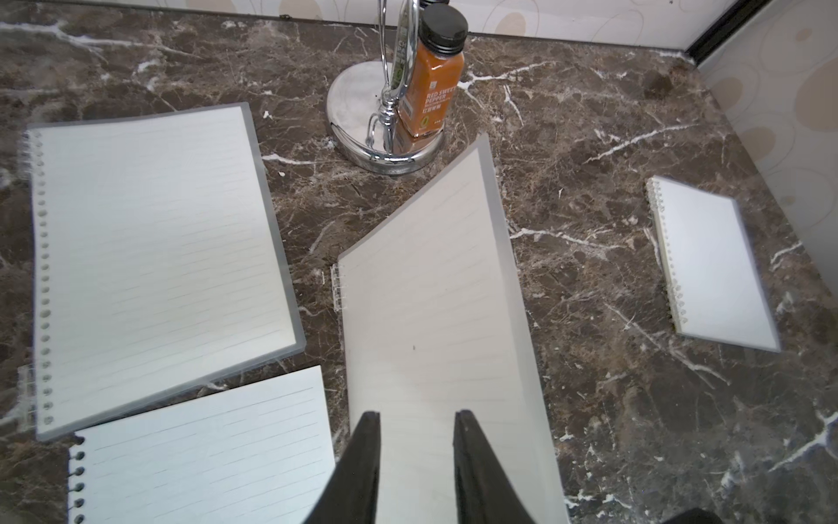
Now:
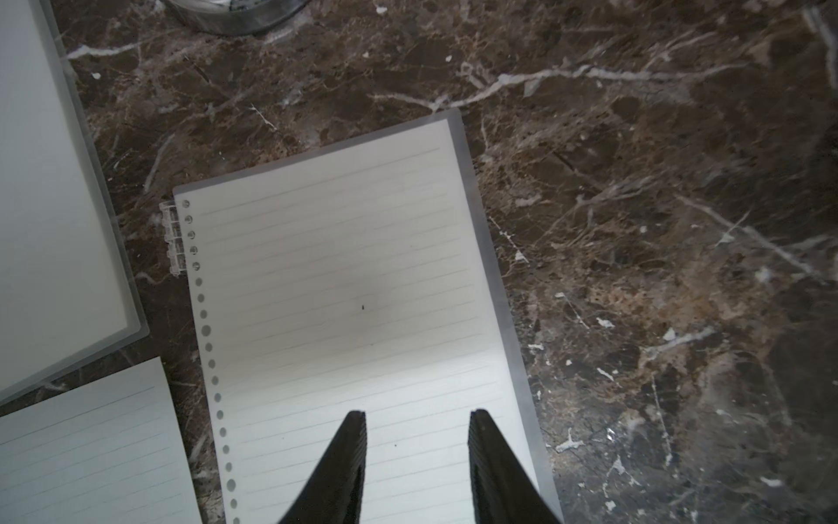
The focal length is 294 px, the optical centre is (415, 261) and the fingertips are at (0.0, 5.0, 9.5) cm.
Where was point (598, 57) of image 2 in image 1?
[565, 229]
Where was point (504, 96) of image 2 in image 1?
[524, 239]
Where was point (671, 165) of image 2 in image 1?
[601, 288]
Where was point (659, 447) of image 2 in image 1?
[609, 439]
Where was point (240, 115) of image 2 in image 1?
[379, 218]
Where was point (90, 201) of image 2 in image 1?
[274, 253]
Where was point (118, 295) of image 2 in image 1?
[288, 319]
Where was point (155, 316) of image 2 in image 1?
[309, 338]
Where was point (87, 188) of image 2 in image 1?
[272, 243]
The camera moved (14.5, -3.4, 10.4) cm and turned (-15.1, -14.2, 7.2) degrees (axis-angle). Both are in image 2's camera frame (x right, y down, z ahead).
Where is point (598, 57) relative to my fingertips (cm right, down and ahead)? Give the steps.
Match in image 1: (565, 229)
Lens distortion: small
With the camera's turn undone = (565, 229) rotated by (15.1, 14.2, -7.2) degrees = (680, 101)
Shift in x = 680 - 598 = 82 px
Pixels from centre = 680 - 415 = 265 px
Depth = (focal length * move right - pixels from centre * move ahead) / shift = (294 * 14.5 - 265 * 10.4) / 82 = (4263 - 2756) / 82 = 1507 / 82 = 18.4 cm
Right of the camera ~ 11.5 cm
Down from the camera ~ -12.1 cm
From the fingertips = (right, down, depth) - fingertips = (11.5, -12.1, 18.4) - (0.0, 5.0, 9.5) = (11.5, -17.1, 8.9) cm
Would closing now pinch that exact spot? no
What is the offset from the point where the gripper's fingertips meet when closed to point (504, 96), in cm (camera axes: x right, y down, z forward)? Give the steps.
Match in image 1: (524, 239)
Lens distortion: small
With the camera's turn undone = (524, 239) rotated by (15.1, 14.2, -7.2) degrees = (619, 126)
Shift in x = 619 - 504 = 115 px
Pixels from centre = 619 - 415 = 204 px
Depth = (focal length * move right - pixels from centre * move ahead) / shift = (294 * 14.5 - 204 * 10.4) / 115 = (4263 - 2121.6) / 115 = 2141.4 / 115 = 18.6 cm
Right of the camera ~ 5.6 cm
Down from the camera ~ -9.8 cm
From the fingertips = (right, down, depth) - fingertips = (5.6, -9.8, 18.6) - (0.0, 5.0, 9.5) = (5.6, -14.8, 9.1) cm
Would closing now pinch that exact spot? no
